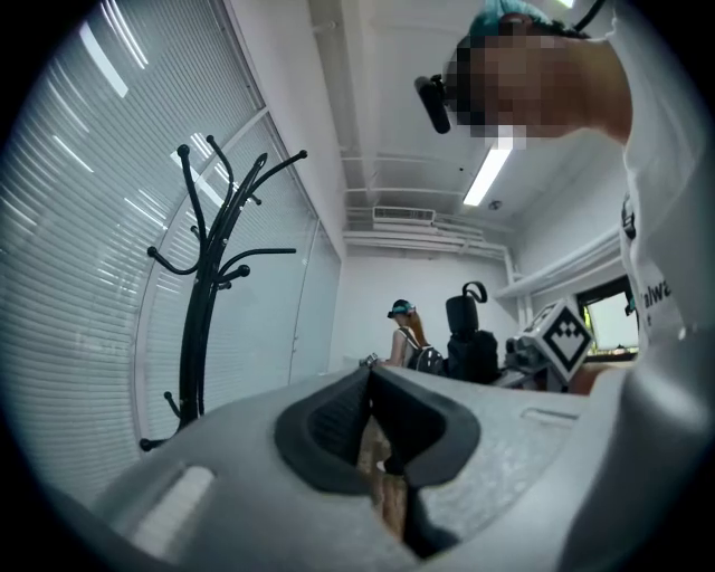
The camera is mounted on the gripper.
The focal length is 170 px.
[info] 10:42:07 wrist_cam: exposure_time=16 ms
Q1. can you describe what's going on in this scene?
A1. it's a fisheye view of a white room with blinds behind glass on the left and pipes running along the walls. a person with a blurred face leans in close at the upper right, and another person wearing a cap and a backpack is further back. a black coat stand is on the left, and black gripper jaws sit in the foreground.

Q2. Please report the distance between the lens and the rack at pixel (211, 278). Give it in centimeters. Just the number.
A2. 29

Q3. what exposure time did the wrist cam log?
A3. the wrist cam logged an exposure time of 16 ms.

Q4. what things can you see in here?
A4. coat rack, two people, backpack, ceiling lights, blinds, patterned marker cube

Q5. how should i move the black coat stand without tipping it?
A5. hold the central pole and keep it upright

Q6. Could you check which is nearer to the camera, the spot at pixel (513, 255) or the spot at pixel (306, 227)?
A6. spot at pixel (306, 227)

